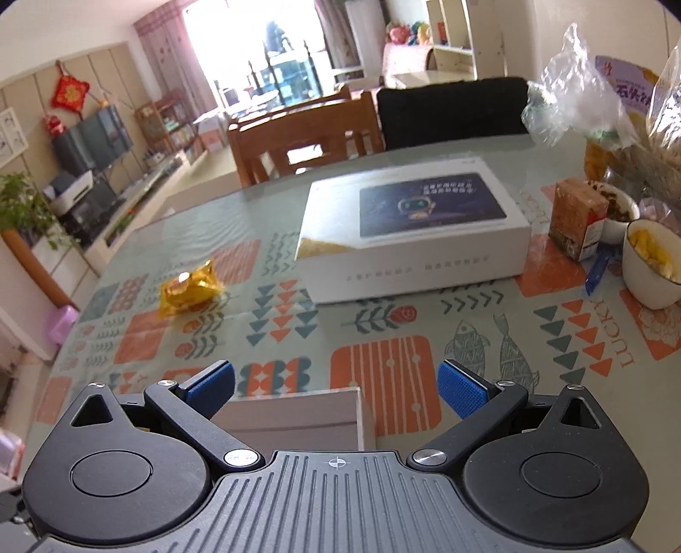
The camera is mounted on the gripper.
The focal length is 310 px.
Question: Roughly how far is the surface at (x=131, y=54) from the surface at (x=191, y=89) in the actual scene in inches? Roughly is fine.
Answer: 41

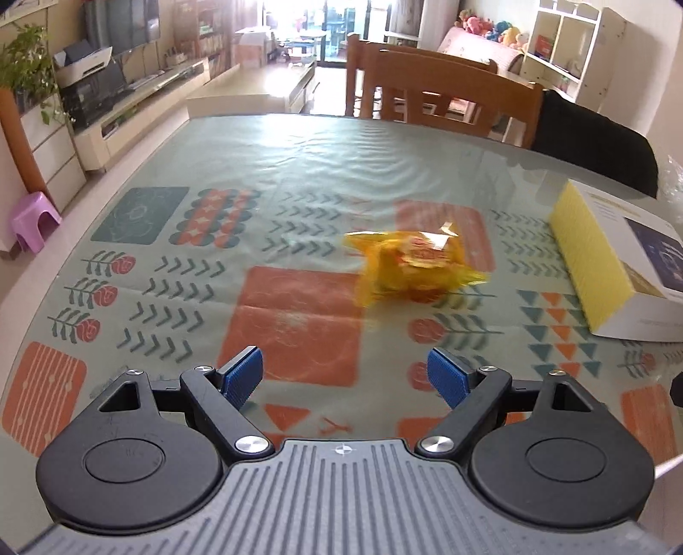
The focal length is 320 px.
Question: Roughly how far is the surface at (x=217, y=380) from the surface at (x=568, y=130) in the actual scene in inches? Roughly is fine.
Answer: 31

